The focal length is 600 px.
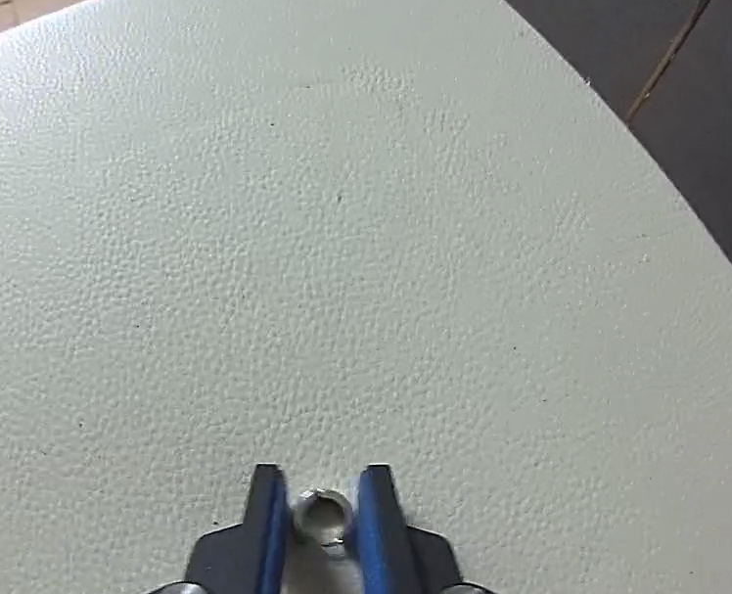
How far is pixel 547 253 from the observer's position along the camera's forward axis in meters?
0.158

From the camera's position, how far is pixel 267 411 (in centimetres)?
13.0

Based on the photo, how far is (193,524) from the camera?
0.116 m

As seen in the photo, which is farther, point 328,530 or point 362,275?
point 362,275

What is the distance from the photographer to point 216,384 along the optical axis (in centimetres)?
13.1

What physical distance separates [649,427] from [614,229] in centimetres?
5.8

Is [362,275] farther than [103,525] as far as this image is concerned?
Yes

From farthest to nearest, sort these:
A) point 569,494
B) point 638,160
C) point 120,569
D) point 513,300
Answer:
1. point 638,160
2. point 513,300
3. point 569,494
4. point 120,569

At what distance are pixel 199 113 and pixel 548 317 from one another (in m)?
0.112

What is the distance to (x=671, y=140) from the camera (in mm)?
533

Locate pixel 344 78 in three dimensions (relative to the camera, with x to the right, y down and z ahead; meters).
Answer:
(-0.006, -0.068, 0.178)

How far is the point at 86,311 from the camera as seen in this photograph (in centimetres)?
13.4

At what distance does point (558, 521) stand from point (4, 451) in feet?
0.419

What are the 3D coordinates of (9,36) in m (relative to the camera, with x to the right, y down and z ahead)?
(-0.125, -0.096, 0.174)

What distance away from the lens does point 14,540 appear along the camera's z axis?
107mm

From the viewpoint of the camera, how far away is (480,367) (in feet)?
0.463

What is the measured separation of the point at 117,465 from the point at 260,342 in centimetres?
4.3

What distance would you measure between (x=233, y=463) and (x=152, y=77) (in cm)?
12.0

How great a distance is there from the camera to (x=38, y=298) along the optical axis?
13.3cm

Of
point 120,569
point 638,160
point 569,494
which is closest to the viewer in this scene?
point 120,569

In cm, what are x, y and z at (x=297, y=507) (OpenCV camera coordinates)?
(-1.4, 4.4, 11.9)

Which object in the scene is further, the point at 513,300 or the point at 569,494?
the point at 513,300

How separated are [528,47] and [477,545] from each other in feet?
0.538
